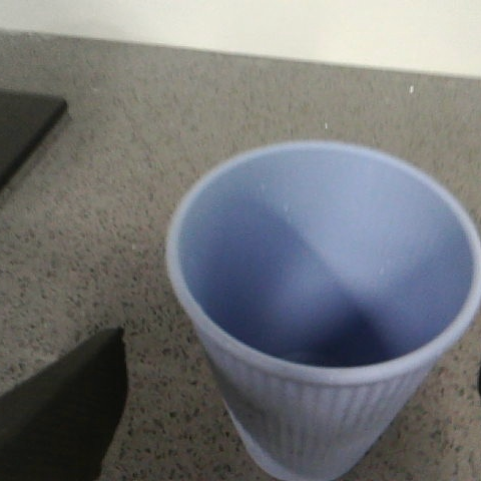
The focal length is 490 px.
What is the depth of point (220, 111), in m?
0.36
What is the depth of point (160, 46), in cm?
42.5
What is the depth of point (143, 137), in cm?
33.7
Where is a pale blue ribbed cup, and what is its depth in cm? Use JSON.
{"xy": [325, 263], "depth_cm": 18.3}
